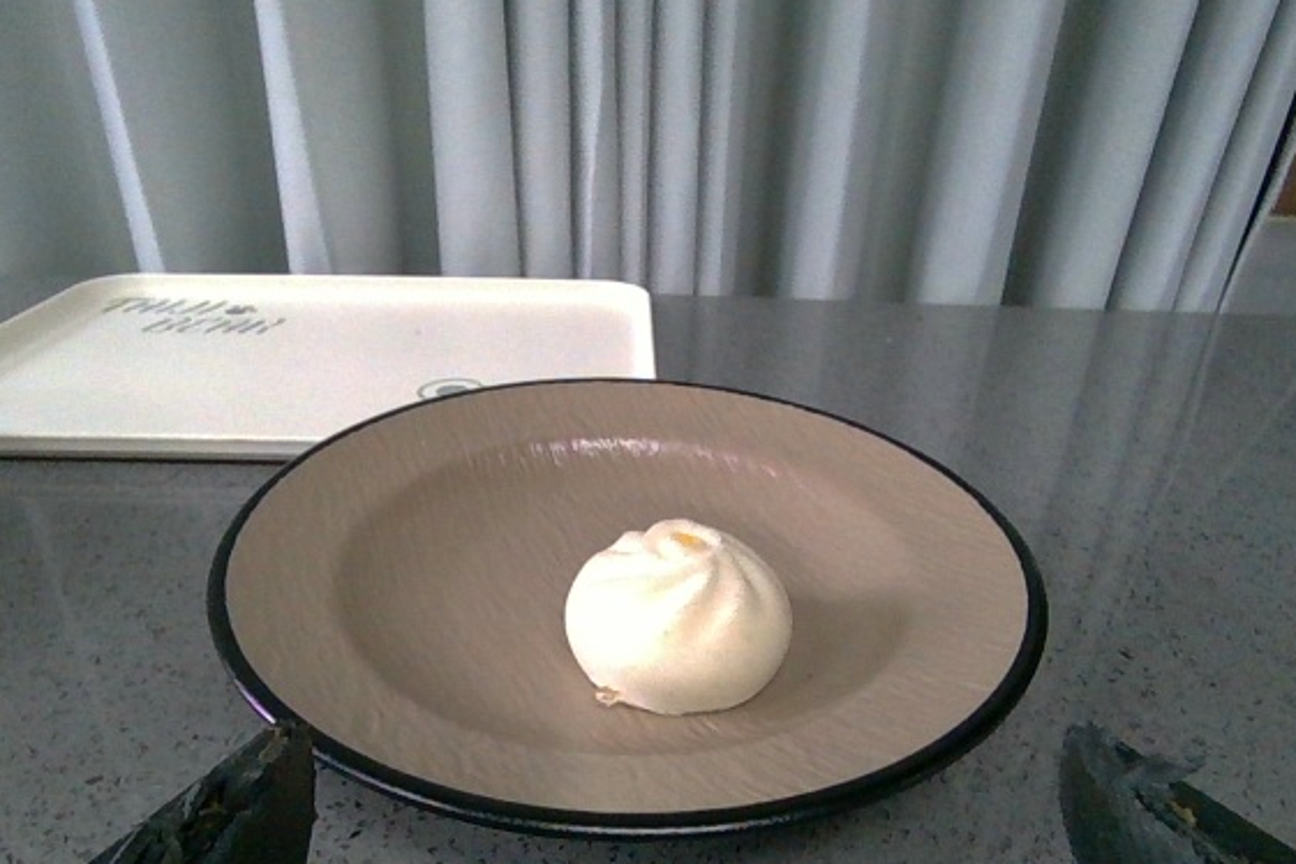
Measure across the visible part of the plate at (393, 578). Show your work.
True size ≈ 20.5 cm
Edge pixels: (211, 591), (1044, 627)
Size in pixels = √((1044 - 211)² + (627 - 591)²) = 834 px
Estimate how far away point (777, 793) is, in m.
0.181
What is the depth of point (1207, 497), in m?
0.390
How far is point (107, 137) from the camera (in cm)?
63.6
